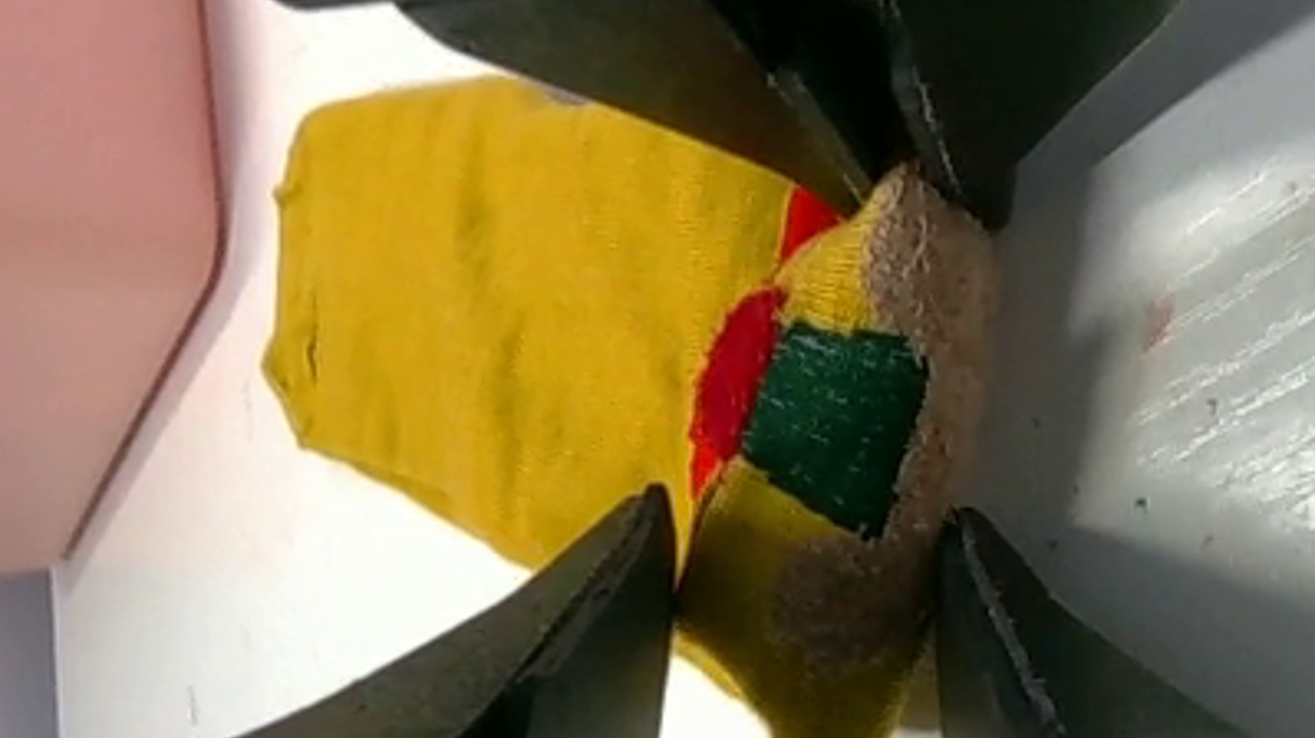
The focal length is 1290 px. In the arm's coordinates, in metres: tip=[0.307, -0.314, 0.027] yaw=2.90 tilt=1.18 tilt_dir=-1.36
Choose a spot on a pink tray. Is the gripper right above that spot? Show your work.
Pink tray: pixel (28, 205)
Going straight down, the gripper lands at: (922, 529)
Gap right in the image ≈ -0.298 m
Gap up in the image ≈ 0.083 m
Image right, in the arm's axes = (cos(yaw), sin(yaw)) = (cos(2.90), sin(2.90)) = (-0.971, 0.239)
Image up, in the arm's axes = (-sin(yaw), cos(yaw)) = (-0.239, -0.971)
Move = gap right × image right + gap up × image up = -0.298 × (-0.971, 0.239) + 0.083 × (-0.239, -0.971) = (0.270, -0.152) m
New position = tip + move = (0.307, -0.314) + (0.270, -0.152) = (0.577, -0.466) m
Distance to move = √(0.270² + (-0.152)²) = 0.310 m
Lined up (within 0.02 m)? 0.310 ≥ 0.02, so no
